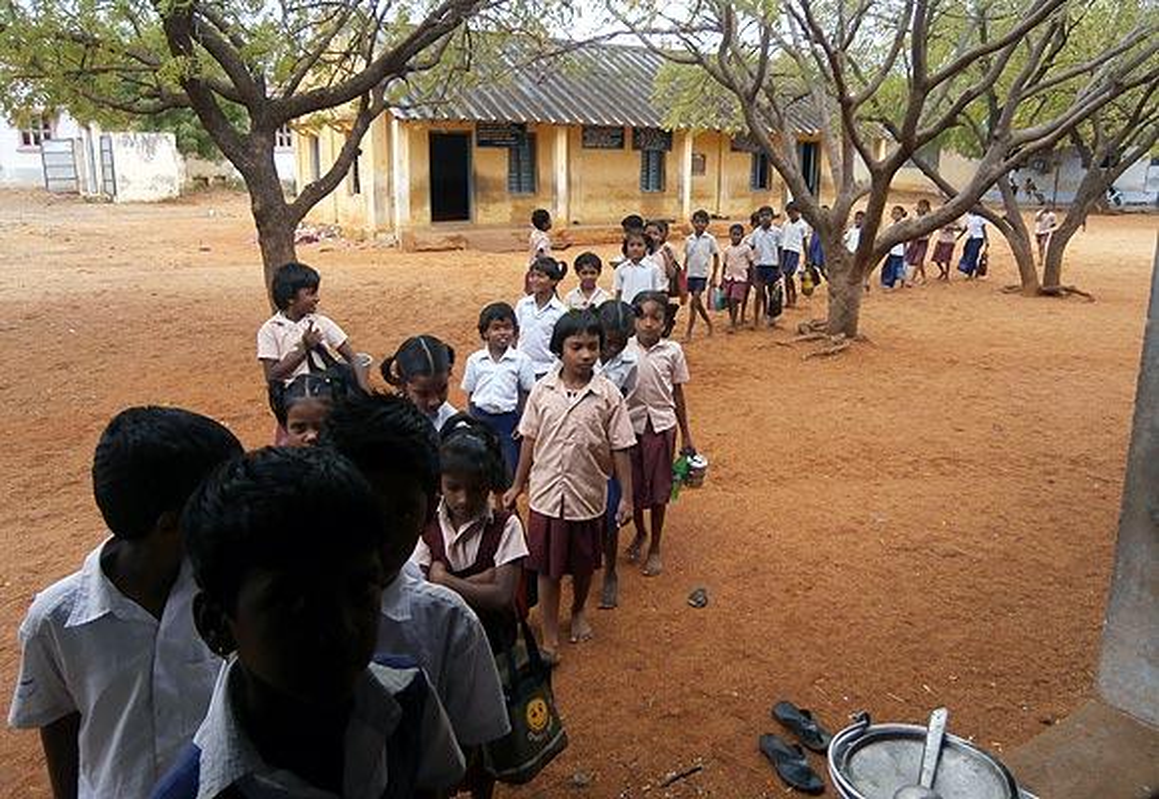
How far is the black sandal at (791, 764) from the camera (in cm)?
311.4
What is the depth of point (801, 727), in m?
3.332
